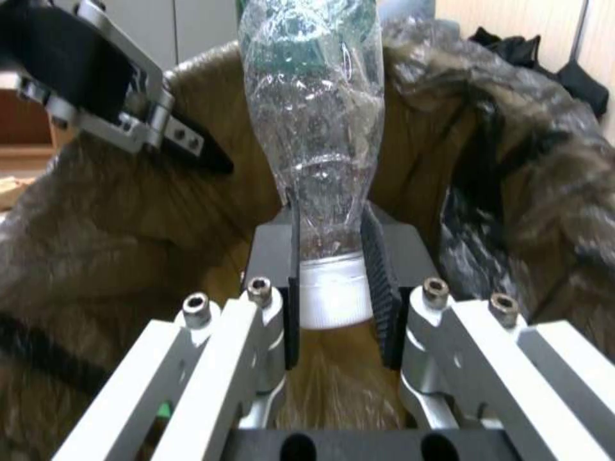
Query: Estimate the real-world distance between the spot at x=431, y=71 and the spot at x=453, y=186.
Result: 5.5 cm.
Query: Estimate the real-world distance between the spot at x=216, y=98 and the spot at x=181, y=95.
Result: 2.1 cm.
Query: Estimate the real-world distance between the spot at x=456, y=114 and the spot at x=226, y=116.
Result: 13.9 cm.
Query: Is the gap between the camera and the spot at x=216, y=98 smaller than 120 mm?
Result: No.
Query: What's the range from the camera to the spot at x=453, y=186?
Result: 19.5 cm.
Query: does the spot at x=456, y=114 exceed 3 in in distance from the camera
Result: Yes.
